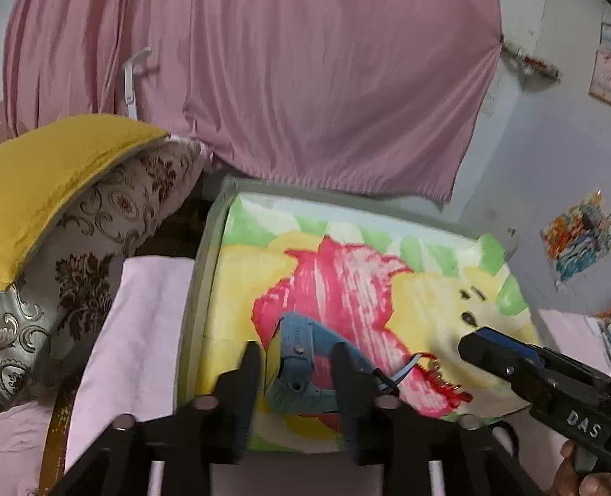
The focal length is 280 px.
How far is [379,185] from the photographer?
1.28 m

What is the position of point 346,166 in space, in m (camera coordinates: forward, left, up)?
(1.240, -0.187, 0.376)

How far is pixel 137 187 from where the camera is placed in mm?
520

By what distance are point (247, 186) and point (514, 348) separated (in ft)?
0.91

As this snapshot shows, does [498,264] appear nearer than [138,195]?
Yes

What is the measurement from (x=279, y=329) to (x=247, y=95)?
1.14 meters

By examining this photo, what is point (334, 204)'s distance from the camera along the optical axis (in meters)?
0.31

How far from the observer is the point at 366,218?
32.1cm

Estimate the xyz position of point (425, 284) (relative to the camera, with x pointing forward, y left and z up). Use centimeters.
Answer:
(26.7, -12.3, -3.5)

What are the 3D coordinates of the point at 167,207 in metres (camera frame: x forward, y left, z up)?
(0.675, 0.364, 0.117)

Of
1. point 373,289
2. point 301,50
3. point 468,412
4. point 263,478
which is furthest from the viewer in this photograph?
point 301,50

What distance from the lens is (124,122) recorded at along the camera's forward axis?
52.7cm

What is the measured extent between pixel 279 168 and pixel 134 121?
0.75 meters

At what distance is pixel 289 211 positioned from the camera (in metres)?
0.30

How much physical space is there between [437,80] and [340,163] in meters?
0.61

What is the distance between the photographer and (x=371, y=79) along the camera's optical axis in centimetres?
97.7

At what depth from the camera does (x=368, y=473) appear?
118mm

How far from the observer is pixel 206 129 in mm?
1082

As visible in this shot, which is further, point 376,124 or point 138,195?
point 376,124

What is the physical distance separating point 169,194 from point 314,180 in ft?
2.45

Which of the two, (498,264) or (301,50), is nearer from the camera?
(498,264)

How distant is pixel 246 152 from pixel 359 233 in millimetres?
1019

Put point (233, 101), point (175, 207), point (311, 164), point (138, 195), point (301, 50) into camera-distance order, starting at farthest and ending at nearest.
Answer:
1. point (311, 164)
2. point (233, 101)
3. point (301, 50)
4. point (175, 207)
5. point (138, 195)
